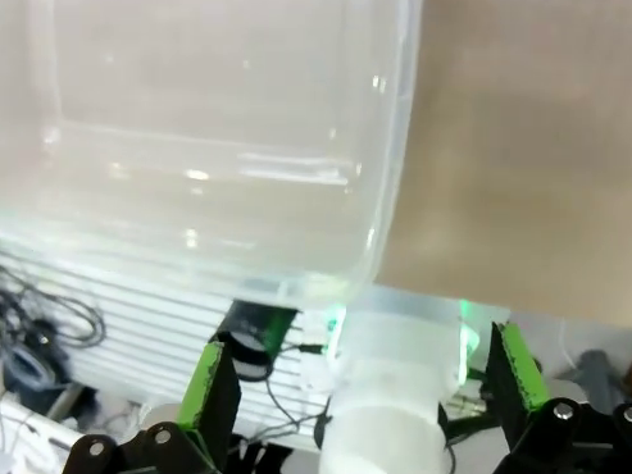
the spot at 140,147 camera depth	13.2 inches
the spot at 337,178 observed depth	12.3 inches
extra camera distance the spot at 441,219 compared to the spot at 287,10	1.9 inches
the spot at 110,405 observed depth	31.1 inches
